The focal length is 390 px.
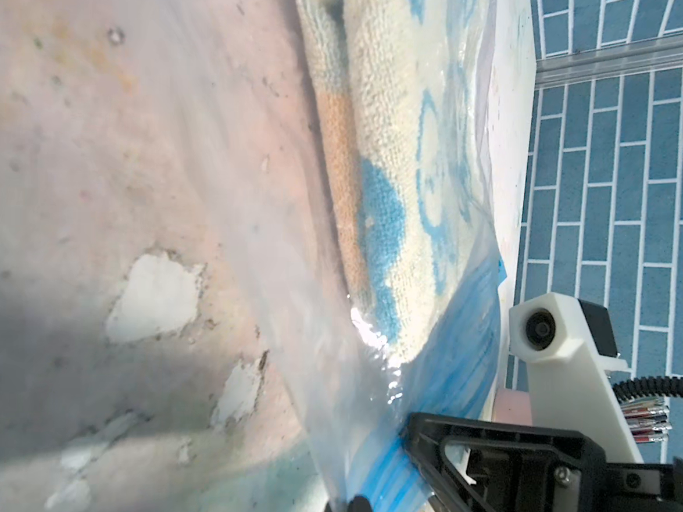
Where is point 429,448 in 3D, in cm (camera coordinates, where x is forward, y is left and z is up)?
(15.0, -3.5, -7.2)

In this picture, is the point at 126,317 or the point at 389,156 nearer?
the point at 126,317

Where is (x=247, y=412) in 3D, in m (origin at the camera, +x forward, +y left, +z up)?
(0.107, 0.026, -0.041)

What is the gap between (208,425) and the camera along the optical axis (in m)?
0.096

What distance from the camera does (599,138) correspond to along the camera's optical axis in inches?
26.10

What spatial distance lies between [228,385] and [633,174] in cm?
74.1

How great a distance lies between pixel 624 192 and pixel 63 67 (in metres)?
0.755

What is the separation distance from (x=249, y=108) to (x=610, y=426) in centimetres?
18.0

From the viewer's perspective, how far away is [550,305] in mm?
183

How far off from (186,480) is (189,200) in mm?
62

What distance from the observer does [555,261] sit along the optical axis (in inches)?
25.86

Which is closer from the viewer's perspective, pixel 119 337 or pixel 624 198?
pixel 119 337

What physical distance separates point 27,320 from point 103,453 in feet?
0.094

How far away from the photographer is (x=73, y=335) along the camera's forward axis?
70mm

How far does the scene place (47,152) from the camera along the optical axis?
6.7cm

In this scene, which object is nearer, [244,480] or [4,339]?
[4,339]

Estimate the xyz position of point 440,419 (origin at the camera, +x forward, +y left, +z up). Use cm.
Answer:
(15.4, -4.0, -6.3)

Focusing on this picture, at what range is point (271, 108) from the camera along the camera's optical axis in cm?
11.1

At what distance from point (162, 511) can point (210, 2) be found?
108mm

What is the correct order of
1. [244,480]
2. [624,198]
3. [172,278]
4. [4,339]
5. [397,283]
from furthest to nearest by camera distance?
[624,198], [397,283], [244,480], [172,278], [4,339]

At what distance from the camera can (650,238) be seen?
598 mm

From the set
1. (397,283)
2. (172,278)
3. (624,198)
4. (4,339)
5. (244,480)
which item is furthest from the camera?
(624,198)

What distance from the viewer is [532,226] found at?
68.6cm
